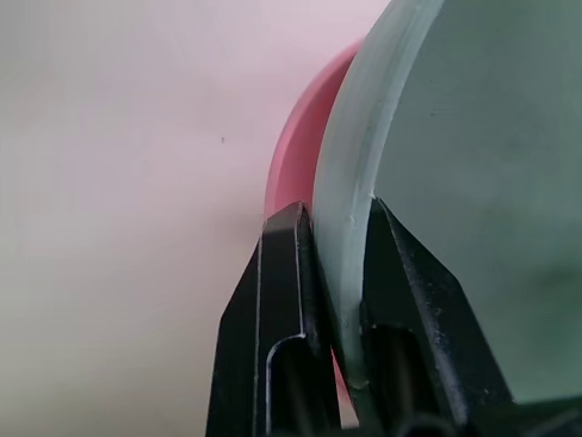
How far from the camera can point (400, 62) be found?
0.197 ft

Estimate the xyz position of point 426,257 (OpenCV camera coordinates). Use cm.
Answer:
(2.0, 0.6, 7.1)

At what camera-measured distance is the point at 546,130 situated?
0.128m

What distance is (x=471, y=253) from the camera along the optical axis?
0.135m

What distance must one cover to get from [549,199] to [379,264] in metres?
0.093

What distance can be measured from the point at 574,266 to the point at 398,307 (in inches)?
4.20

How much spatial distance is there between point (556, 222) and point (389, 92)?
103 millimetres

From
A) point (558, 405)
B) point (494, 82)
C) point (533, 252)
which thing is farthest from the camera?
point (533, 252)

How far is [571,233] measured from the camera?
0.142 meters

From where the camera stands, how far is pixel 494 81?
112 mm

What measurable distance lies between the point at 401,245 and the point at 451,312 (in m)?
0.012

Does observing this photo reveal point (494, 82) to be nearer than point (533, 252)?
Yes

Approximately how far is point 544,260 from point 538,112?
4.5cm

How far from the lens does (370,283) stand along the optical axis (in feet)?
0.221

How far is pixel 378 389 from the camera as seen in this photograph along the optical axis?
0.065 m

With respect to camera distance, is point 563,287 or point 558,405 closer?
point 558,405

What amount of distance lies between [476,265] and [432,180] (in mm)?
33

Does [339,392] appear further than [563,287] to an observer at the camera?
No

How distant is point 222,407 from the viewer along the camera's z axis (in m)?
0.059

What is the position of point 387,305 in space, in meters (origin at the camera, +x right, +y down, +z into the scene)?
(0.013, 0.012, 0.065)

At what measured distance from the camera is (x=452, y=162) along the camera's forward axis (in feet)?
0.391

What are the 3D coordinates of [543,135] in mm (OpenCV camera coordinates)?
(68, -23, 128)

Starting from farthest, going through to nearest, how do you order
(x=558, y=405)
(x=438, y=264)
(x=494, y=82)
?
(x=494, y=82) → (x=438, y=264) → (x=558, y=405)
